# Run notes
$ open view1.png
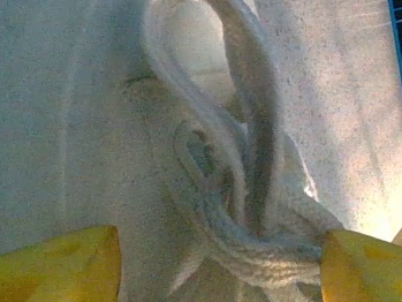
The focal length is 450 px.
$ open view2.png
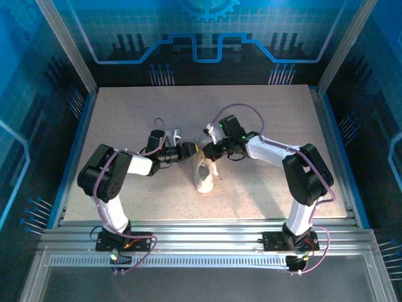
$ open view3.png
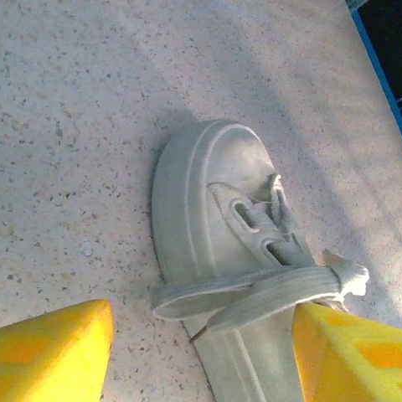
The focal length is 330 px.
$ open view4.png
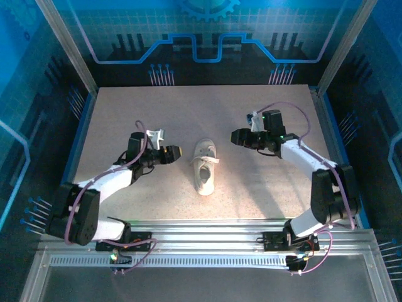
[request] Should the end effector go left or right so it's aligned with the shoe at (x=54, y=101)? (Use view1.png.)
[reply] Left!
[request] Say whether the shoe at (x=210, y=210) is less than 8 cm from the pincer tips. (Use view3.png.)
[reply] No.
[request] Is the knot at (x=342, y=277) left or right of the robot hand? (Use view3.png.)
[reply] The knot at (x=342, y=277)? right.
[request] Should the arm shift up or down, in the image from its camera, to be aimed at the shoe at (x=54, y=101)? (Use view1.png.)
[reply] Up, in its own frame.
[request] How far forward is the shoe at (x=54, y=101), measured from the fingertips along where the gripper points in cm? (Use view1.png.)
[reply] About 1.6 cm, forward only.
